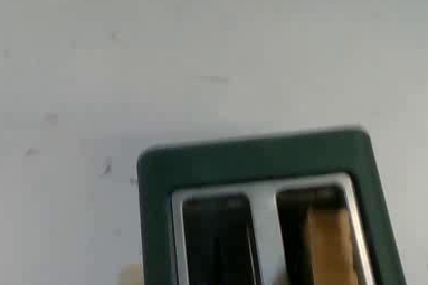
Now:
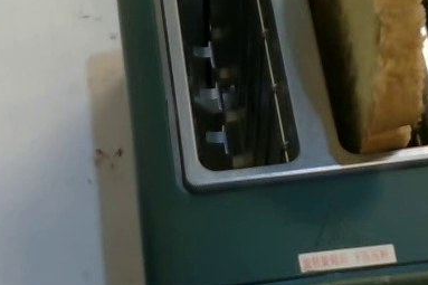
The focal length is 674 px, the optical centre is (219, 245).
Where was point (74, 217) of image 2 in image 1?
out of view
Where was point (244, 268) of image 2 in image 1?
out of view
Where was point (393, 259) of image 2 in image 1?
out of view
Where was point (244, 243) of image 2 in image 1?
out of view
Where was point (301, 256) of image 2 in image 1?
out of view
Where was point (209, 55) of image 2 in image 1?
out of view
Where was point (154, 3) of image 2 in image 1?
out of view
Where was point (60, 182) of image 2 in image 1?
out of view
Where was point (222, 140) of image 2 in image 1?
out of view
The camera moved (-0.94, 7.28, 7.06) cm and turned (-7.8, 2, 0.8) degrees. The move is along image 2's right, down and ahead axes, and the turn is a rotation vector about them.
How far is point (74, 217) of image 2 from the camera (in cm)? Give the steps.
In image 1: out of view, so can't triangulate
Depth by eye ≈ 40.5 cm
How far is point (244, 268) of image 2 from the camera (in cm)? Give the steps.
In image 1: out of view, so can't triangulate
Depth by eye ≈ 21.3 cm
